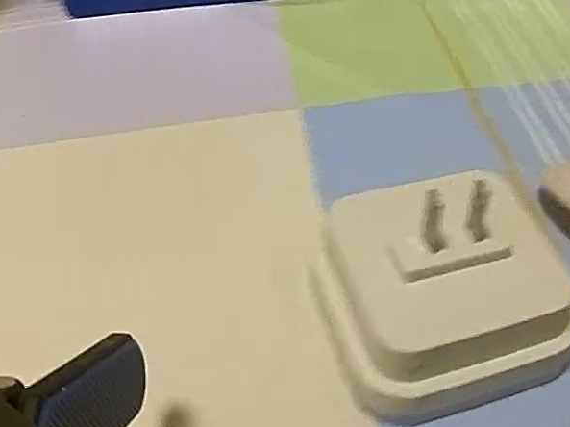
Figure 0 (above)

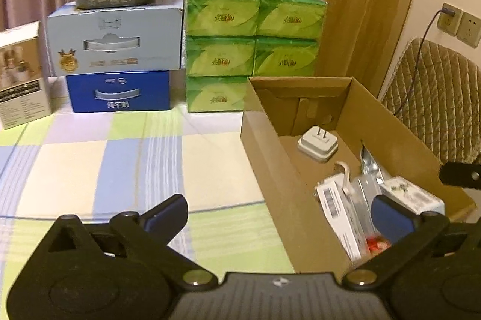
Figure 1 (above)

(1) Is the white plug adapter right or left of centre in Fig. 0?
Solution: Right
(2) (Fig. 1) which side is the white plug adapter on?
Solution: Right
